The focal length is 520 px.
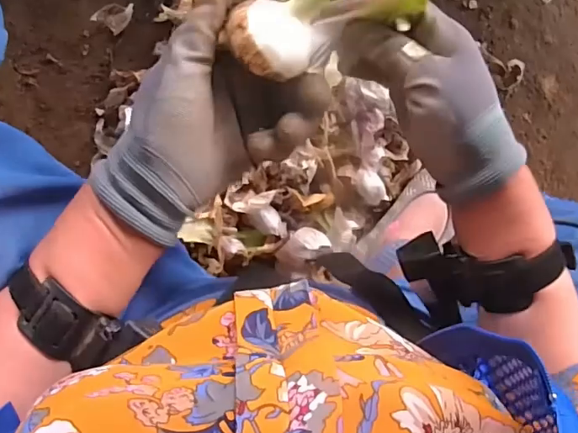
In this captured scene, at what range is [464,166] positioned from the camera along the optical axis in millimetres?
287

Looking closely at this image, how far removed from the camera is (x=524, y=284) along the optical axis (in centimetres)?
29.0

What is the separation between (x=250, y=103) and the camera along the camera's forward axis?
31.6cm

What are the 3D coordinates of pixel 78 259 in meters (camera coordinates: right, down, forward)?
(-0.117, 0.021, 0.271)

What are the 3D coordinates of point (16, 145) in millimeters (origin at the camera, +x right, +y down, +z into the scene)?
(-189, -54, 323)

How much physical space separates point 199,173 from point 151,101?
0.049 m

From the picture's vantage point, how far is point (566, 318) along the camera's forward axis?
293 millimetres

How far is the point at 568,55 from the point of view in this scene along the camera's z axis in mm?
636

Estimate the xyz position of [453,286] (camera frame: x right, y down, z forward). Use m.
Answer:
(0.111, 0.046, 0.334)

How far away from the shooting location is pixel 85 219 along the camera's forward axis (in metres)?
0.274

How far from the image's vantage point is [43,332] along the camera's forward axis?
26.2cm

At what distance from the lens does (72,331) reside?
10.64 inches

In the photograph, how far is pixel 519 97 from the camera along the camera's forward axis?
64.3 cm
